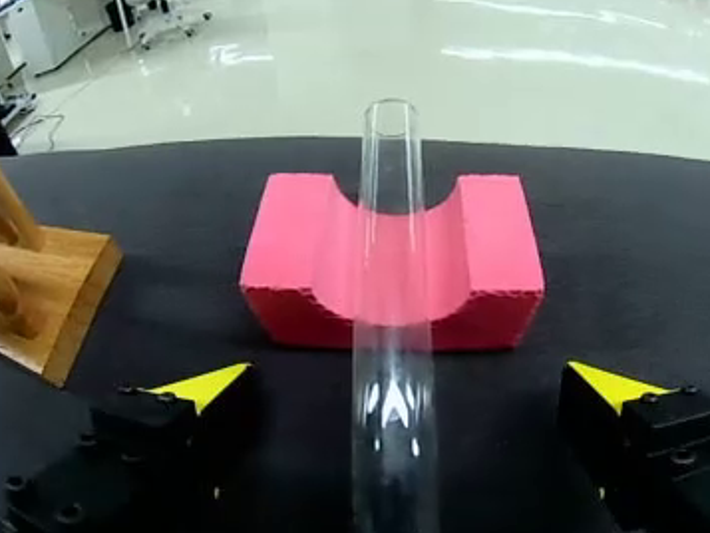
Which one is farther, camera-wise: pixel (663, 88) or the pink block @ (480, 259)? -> pixel (663, 88)
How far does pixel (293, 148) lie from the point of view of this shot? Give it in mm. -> 201 mm
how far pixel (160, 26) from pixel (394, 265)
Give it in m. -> 3.242 m
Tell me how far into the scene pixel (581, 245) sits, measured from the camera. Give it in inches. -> 5.9 in
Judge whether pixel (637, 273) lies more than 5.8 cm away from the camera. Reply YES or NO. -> YES
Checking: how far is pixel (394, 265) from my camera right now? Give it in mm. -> 110 mm
